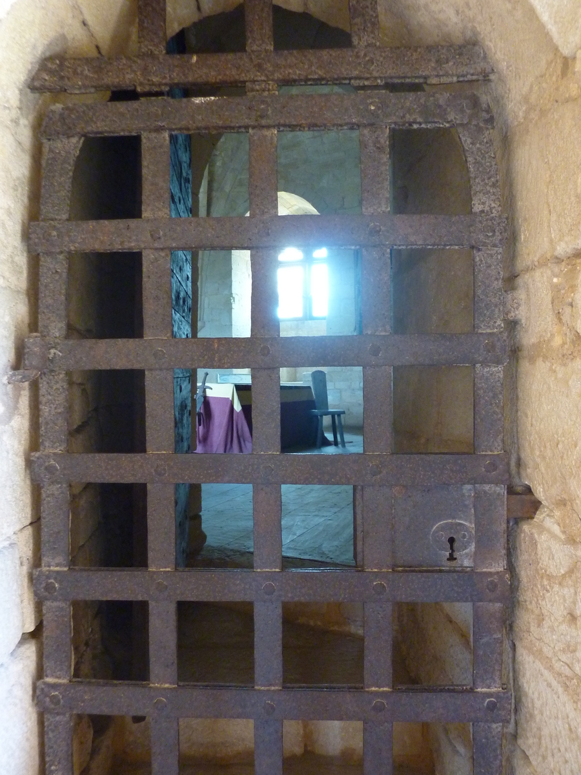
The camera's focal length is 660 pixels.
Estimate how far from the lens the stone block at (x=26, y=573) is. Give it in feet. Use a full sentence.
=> The stone block at (x=26, y=573) is at a depth of 4.1 feet.
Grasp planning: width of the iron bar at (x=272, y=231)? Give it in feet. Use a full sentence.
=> The estimated width of the iron bar at (x=272, y=231) is 0.2 feet.
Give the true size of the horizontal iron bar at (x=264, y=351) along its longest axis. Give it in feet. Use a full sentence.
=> Lengthwise, the horizontal iron bar at (x=264, y=351) comes in at around 2.9 feet.
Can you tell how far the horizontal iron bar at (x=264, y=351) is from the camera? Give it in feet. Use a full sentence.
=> Relative to the camera, the horizontal iron bar at (x=264, y=351) sits at a depth of 4.0 feet.
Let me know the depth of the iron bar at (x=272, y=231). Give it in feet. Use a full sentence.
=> The range from the camera to the iron bar at (x=272, y=231) is 4.1 feet.
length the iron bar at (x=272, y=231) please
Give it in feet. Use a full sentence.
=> The true length of the iron bar at (x=272, y=231), not its pixel size, is 2.9 feet.
